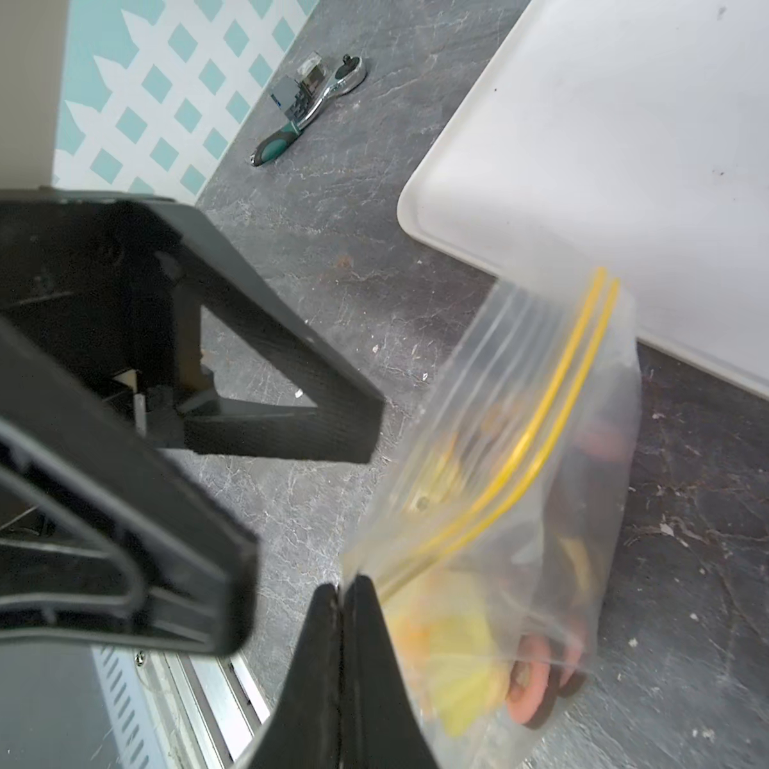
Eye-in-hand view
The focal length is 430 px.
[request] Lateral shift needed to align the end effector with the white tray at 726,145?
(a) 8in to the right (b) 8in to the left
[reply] (a) 8in to the right
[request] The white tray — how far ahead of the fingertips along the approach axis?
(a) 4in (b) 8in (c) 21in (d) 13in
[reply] (b) 8in
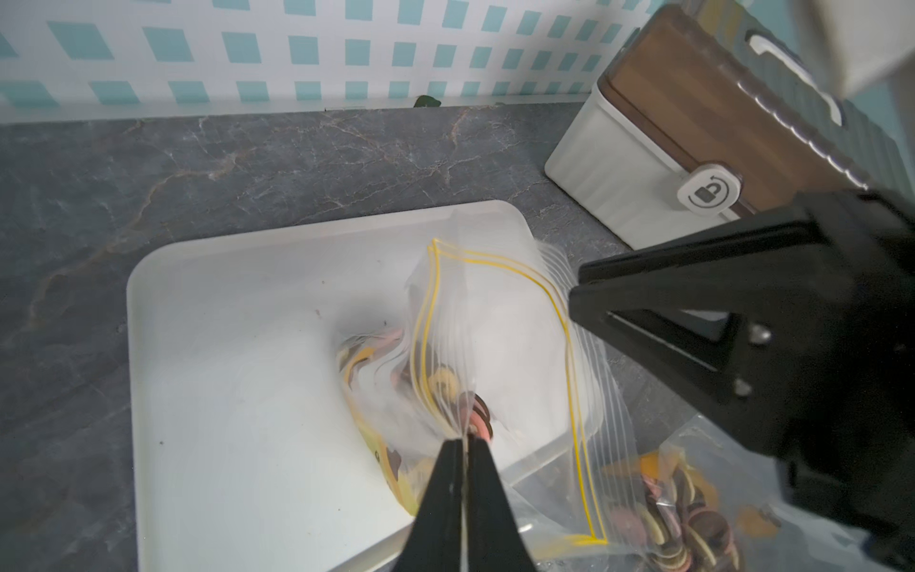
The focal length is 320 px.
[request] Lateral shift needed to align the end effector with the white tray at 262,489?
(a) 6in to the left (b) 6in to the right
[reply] (a) 6in to the left
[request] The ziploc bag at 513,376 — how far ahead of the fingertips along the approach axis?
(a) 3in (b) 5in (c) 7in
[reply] (c) 7in
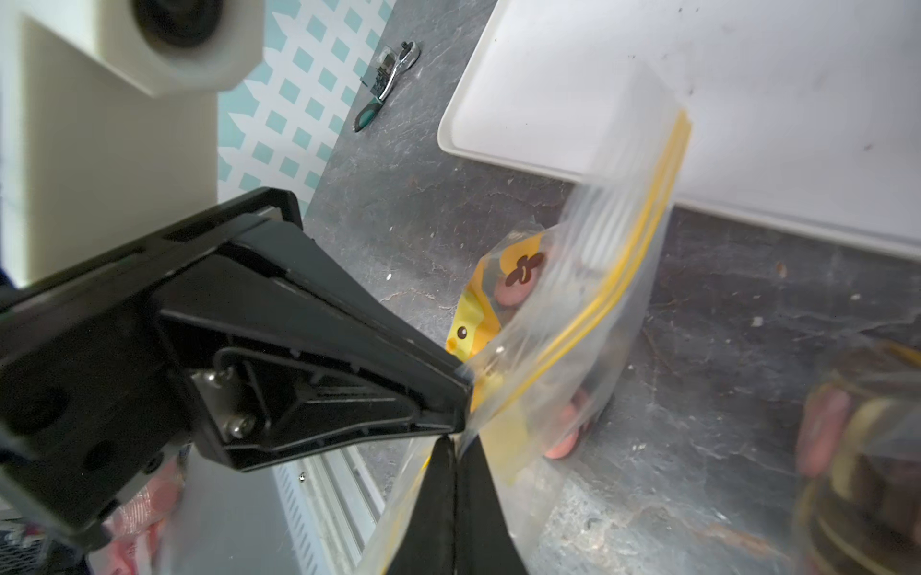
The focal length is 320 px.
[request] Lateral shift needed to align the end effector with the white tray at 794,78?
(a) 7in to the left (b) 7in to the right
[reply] (b) 7in to the right
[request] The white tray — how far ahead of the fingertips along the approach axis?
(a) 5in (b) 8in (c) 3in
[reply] (a) 5in
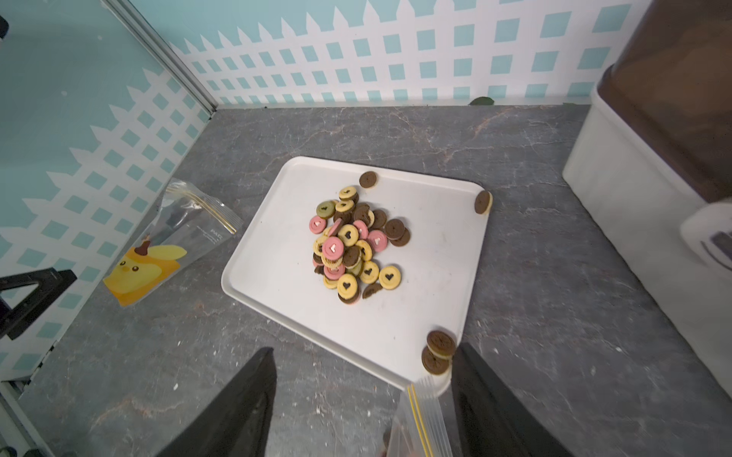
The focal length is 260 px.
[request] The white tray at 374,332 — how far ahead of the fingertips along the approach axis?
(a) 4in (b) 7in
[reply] (b) 7in
